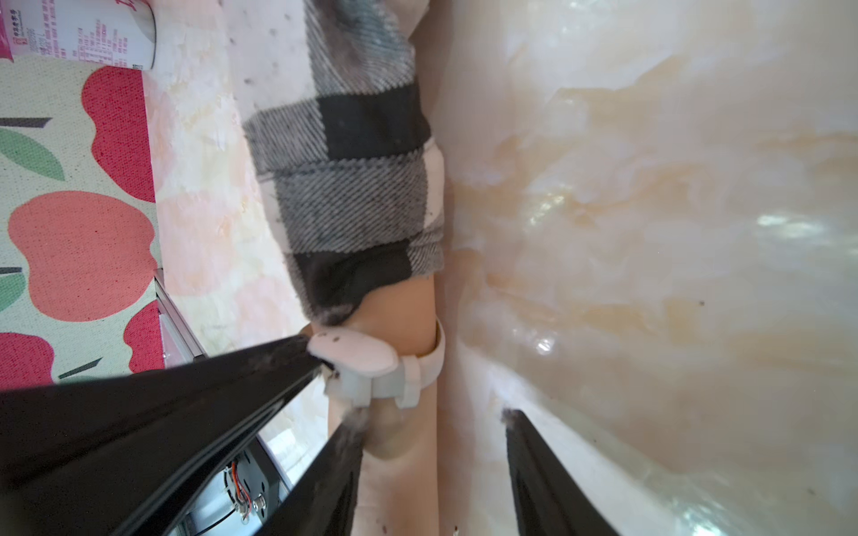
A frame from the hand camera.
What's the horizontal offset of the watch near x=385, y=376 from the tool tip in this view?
Left 12 millimetres

